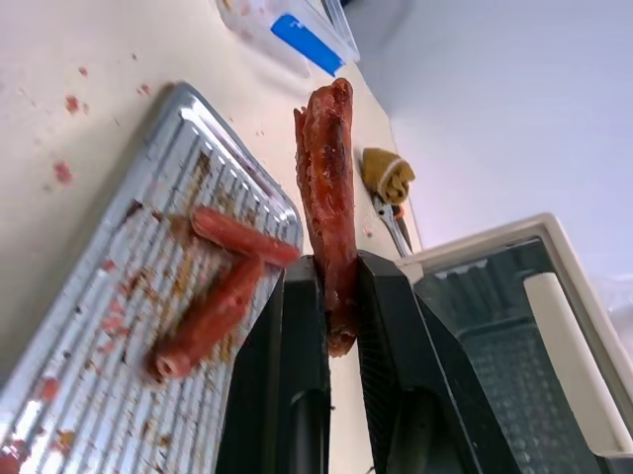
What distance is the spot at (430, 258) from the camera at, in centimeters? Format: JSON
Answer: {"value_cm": 39.6}
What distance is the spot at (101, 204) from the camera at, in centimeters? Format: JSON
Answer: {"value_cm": 16.5}
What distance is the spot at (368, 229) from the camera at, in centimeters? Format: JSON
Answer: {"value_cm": 50.0}
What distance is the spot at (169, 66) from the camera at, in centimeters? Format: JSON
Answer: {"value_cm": 23.8}
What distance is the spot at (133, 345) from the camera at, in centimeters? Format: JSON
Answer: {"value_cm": 15.6}
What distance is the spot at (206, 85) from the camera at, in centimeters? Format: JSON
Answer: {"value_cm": 27.0}
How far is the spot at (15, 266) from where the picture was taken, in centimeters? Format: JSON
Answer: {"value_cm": 12.8}
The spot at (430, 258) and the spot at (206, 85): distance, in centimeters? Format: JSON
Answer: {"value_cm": 26.4}
